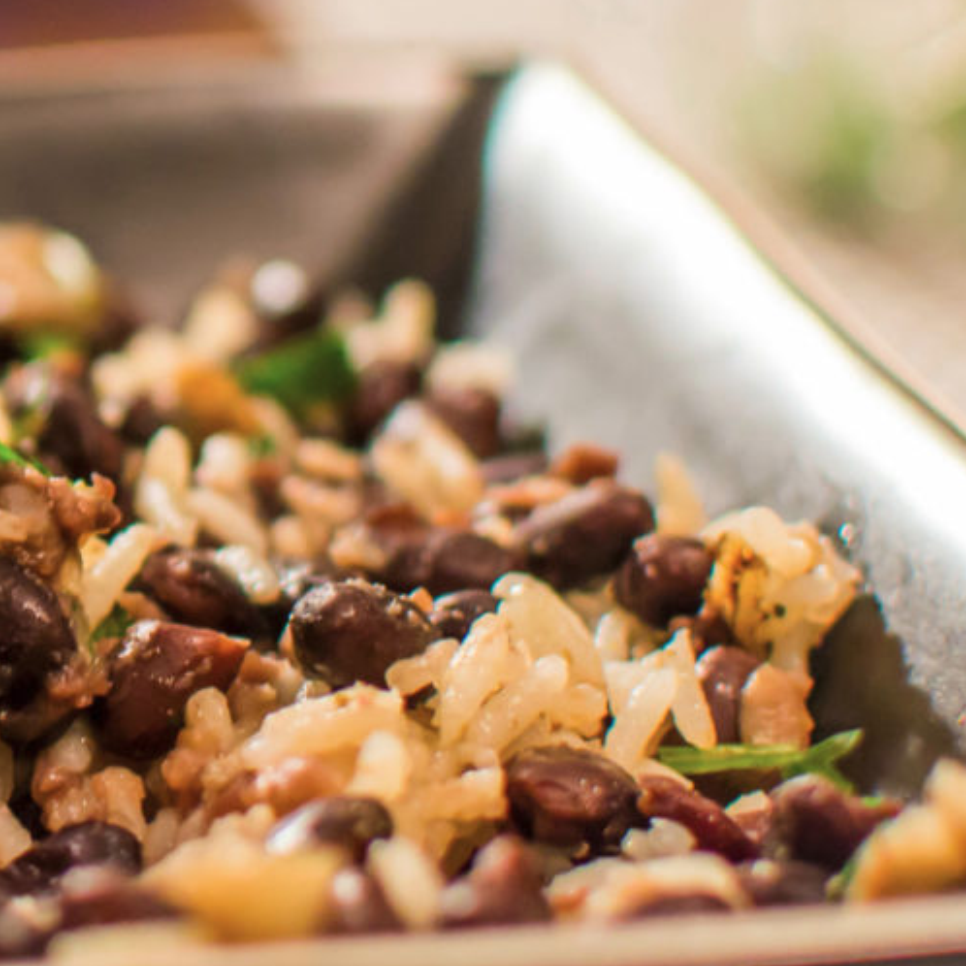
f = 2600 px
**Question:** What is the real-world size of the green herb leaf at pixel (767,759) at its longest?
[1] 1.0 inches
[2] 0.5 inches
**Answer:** 2

